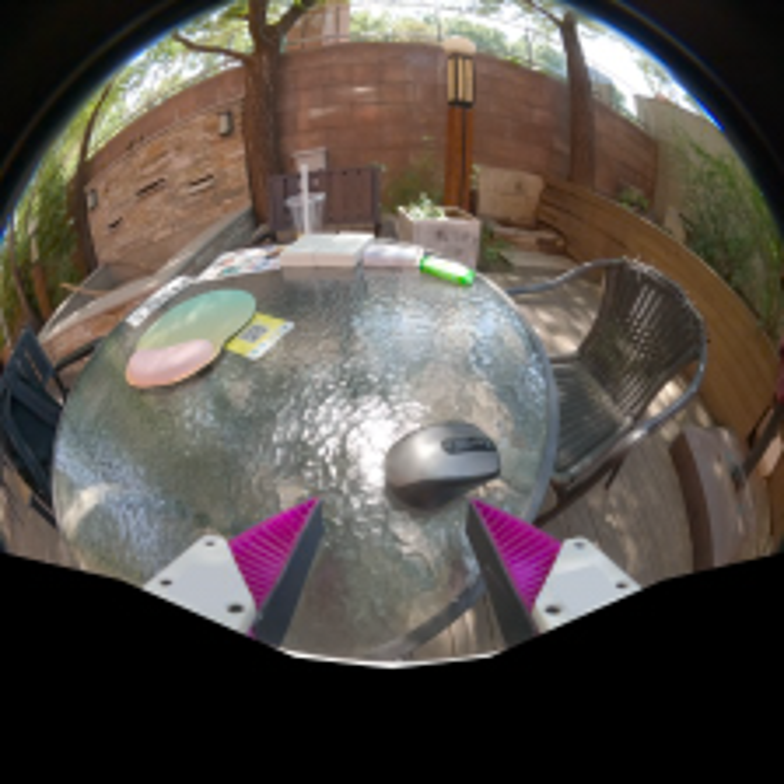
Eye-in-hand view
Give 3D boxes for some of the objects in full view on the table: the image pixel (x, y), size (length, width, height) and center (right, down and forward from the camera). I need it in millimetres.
1. gray computer mouse: [439, 463], [87, 53, 32], [38, 57, 229] mm

